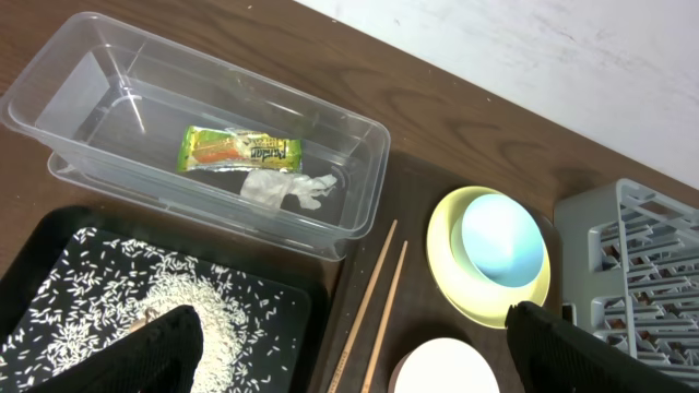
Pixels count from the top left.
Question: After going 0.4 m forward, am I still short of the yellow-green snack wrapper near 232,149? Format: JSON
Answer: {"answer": false}

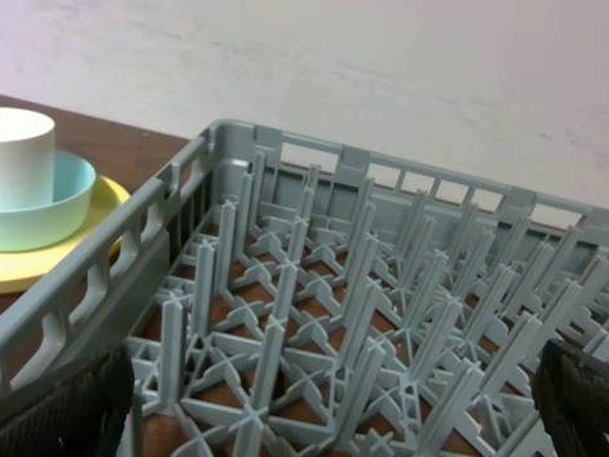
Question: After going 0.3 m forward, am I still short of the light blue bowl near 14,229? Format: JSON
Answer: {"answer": false}

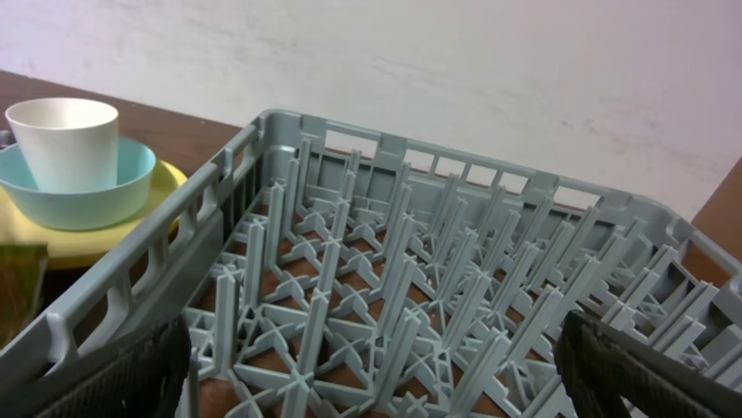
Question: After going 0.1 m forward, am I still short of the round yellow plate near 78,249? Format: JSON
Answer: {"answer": true}

